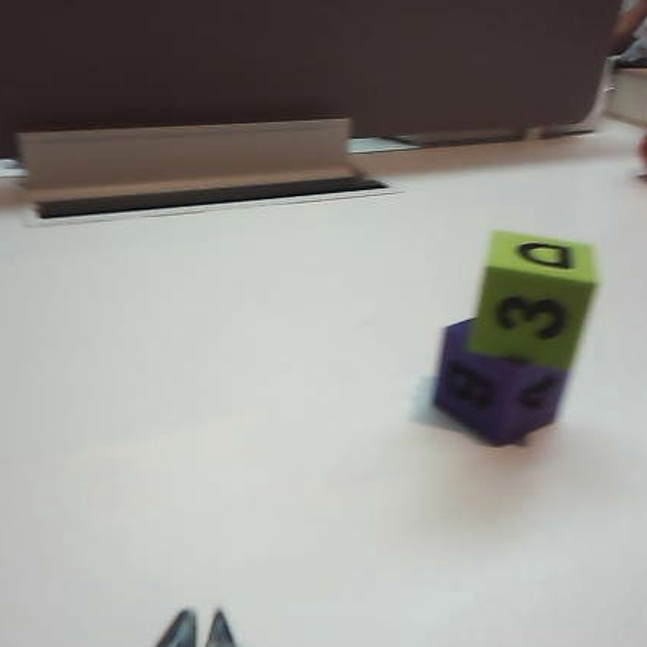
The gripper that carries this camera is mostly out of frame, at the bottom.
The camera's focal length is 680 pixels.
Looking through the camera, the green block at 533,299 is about 0.329 meters away.
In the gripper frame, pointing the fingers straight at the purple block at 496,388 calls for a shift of 0.124 meters right and 0.103 meters down.
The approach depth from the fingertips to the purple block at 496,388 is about 0.240 meters.
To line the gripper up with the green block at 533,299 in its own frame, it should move 0.133 meters right and 0.053 meters down.
